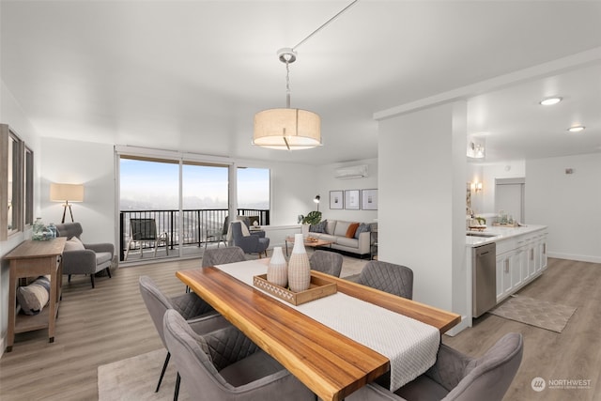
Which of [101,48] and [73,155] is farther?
[73,155]

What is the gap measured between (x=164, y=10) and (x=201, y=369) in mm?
1849

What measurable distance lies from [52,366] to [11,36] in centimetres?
246

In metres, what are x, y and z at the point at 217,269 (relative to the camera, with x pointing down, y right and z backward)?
(0.61, -0.74, -2.52)

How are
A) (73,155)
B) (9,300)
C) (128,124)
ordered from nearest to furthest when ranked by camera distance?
1. (9,300)
2. (128,124)
3. (73,155)

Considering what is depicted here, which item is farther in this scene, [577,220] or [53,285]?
[577,220]

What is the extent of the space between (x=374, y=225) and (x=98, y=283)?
536 centimetres

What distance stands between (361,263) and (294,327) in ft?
16.0

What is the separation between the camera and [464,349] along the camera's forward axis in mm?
2541

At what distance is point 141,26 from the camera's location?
1.77m

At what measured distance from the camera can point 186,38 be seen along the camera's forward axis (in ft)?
6.19

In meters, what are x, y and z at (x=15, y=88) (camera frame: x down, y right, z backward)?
(-1.09, -2.78, -2.74)

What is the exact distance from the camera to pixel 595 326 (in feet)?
9.90

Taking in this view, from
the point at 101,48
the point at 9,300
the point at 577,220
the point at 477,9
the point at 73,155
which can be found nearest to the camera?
the point at 477,9

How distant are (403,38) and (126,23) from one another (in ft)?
5.81

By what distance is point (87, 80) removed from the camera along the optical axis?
2553mm

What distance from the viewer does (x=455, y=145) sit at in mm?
2869

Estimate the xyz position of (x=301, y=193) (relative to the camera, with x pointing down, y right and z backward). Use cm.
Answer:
(-20, 4, -838)

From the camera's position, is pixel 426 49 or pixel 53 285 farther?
pixel 53 285

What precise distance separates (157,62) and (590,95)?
412cm

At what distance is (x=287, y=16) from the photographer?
166 cm

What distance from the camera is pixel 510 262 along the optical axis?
12.4 ft

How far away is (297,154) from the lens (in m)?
6.71
